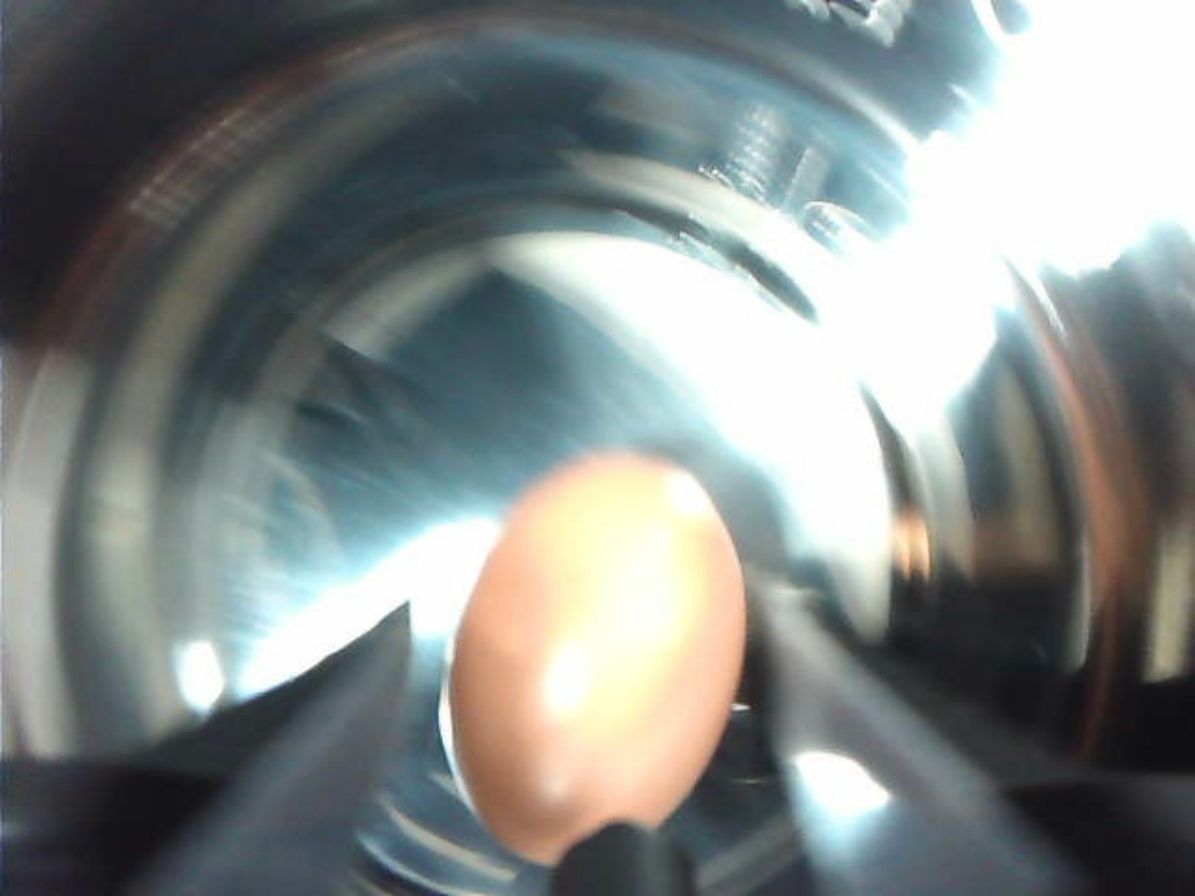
(1) Please tell me how long the orange-brown egg seen at 598,654 is. (Unit: inches) Answer in a sentence.
Solution: The length of the orange-brown egg seen at 598,654 is about 2.8 inches.
(2) What width must the gripper clear to close on the orange-brown egg seen at 598,654 (inches)? Answer in a sentence.
Solution: A grasp on the orange-brown egg seen at 598,654 requires a jaw opening of about 1.8 inches.
(3) Camera distance of the orange-brown egg seen at 598,654 (inches)? Answer in a sentence.
Solution: The orange-brown egg seen at 598,654 appears at a camera distance of 5.0 inches.
